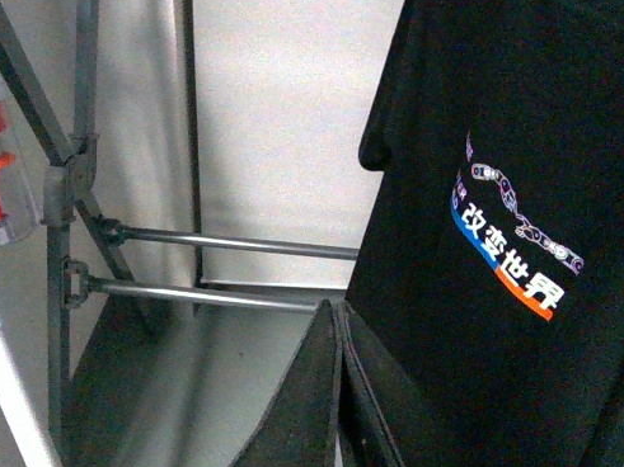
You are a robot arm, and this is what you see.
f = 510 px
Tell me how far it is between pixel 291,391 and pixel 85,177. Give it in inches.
Somewhere around 40.8 inches.
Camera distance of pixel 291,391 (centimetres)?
About 7.3 centimetres.
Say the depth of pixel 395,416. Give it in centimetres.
Pixel 395,416 sits about 7.0 centimetres away.
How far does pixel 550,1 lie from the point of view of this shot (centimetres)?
Roughly 40.0 centimetres from the viewpoint.
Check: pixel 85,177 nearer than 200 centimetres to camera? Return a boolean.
True
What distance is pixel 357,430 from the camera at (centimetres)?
Looks like 8.0 centimetres.
